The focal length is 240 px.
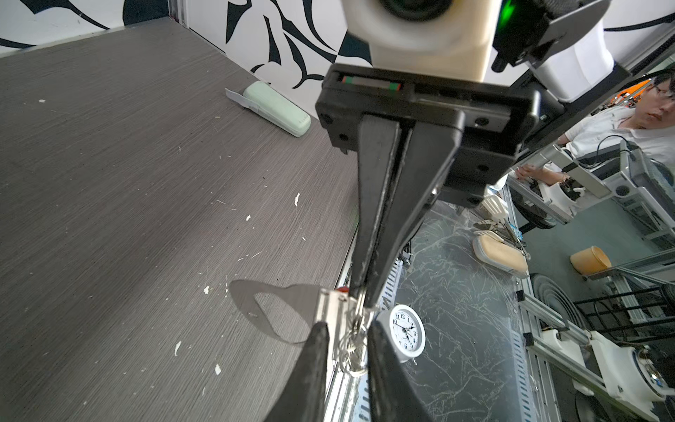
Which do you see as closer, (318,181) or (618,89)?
(618,89)

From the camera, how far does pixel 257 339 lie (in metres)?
0.363

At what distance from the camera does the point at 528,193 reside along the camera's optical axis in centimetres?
107.2

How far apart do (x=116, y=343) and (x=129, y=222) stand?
163 millimetres

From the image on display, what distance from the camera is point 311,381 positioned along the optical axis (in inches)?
2.51

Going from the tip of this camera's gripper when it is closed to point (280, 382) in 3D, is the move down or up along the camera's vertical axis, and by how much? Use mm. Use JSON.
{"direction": "down", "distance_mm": 199}

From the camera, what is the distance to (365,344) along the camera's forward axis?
0.097 m

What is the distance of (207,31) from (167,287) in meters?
0.732

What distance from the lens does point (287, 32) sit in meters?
0.650

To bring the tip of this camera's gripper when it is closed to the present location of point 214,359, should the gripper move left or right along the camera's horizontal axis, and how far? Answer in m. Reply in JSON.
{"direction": "left", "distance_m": 0.183}

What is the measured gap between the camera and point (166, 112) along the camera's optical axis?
500mm

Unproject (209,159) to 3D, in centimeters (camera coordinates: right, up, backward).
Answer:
(-28.3, 8.1, -48.7)

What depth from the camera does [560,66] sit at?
0.816ft

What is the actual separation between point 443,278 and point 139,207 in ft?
2.100

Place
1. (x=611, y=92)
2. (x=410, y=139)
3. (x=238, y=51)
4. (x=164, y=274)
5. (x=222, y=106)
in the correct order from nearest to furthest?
(x=410, y=139), (x=611, y=92), (x=164, y=274), (x=222, y=106), (x=238, y=51)

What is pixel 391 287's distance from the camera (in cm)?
51.3

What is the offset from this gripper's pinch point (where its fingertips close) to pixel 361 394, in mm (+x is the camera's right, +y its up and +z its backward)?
(25, -242, -288)

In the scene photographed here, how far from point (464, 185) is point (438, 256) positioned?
20.94 inches

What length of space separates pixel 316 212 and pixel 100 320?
0.360 meters

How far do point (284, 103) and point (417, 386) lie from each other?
2.134ft

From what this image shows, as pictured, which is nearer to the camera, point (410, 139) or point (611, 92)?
point (410, 139)

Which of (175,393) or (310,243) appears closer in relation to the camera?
(175,393)

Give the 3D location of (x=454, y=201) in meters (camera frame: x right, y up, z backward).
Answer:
(0.071, 0.000, -0.154)

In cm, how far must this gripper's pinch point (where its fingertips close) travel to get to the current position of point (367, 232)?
4.1

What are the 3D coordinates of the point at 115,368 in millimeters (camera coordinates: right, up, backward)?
(-280, -190, -287)

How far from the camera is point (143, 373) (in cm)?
29.4

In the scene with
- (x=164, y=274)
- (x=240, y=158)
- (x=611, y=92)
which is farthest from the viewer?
(x=240, y=158)
